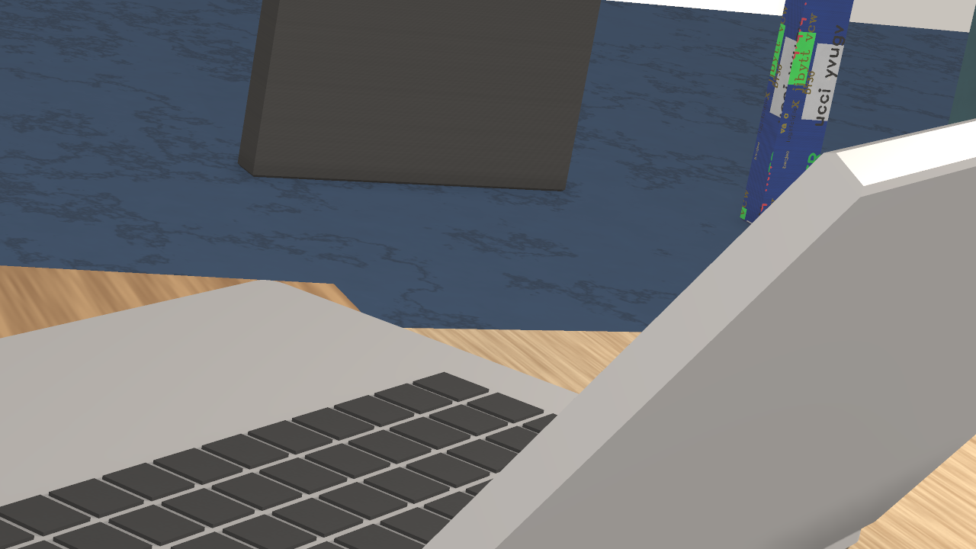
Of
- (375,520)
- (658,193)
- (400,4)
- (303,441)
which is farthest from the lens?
(658,193)

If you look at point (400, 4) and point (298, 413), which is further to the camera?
point (400, 4)

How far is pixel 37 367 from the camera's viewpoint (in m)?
0.692

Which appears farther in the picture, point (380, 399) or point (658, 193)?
point (658, 193)

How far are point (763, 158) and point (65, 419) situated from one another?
11.252 feet

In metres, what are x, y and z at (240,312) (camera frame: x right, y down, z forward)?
(-0.074, 0.011, 0.770)

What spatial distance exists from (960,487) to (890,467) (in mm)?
152

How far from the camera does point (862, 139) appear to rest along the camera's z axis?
4.885 m

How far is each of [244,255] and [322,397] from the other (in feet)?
8.911

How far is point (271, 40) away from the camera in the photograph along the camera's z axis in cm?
375.8

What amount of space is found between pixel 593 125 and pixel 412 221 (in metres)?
0.920

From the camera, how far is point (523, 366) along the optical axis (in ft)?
2.653

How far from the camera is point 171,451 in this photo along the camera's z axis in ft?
2.133

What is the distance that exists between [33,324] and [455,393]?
132 millimetres

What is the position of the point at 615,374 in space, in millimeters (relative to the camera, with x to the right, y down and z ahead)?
(19, 14, 373)

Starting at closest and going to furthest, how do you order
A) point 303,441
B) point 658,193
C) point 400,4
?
point 303,441 → point 400,4 → point 658,193

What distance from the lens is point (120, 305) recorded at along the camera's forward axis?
0.795 meters

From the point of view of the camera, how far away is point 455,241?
12.029 ft

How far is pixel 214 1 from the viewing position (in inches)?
199.62

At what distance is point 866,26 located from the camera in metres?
6.214

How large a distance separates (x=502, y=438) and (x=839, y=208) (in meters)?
0.357

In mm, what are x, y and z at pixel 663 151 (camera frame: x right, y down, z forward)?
(307, -215, 4476)
